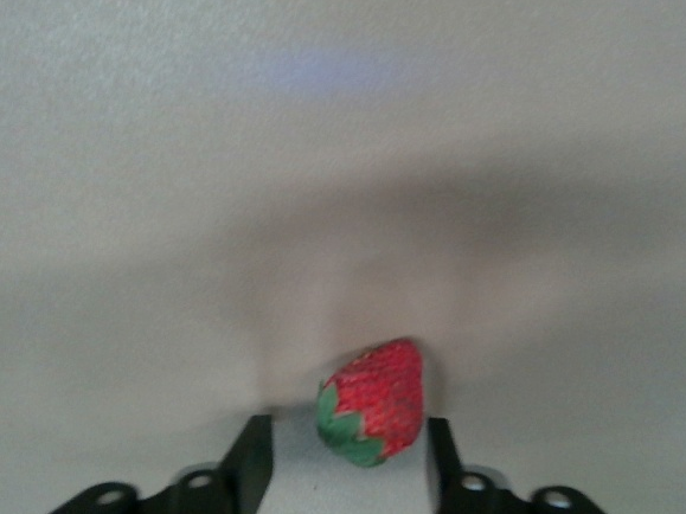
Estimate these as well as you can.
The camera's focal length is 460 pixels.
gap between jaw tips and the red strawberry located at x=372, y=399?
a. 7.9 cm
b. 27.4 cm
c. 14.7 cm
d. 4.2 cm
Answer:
d.
